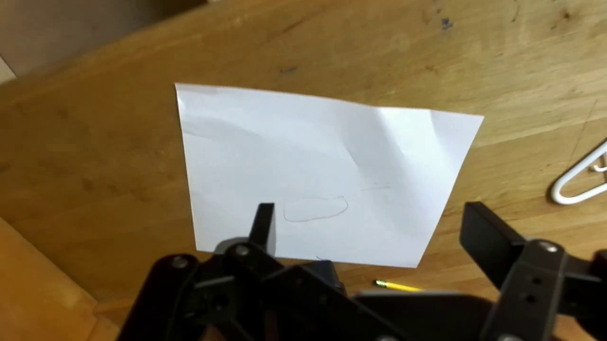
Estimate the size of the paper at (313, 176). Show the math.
Real size ≈ 27.7 cm
Endpoints: (186, 166), (452, 187)
Size in the image = √((452 − 186)² + (187 − 166)²) = 267 px
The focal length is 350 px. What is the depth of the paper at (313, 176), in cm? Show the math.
Distance = focal length × real size / size in the image = 350 × 27.7 / 267 = 36.3 cm
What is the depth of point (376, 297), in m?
0.10
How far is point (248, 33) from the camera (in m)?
0.28
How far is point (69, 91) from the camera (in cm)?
31.2
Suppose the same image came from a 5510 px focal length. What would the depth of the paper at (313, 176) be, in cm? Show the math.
Distance = focal length × real size / size in the image = 5510 × 27.7 / 267 = 571.6 cm
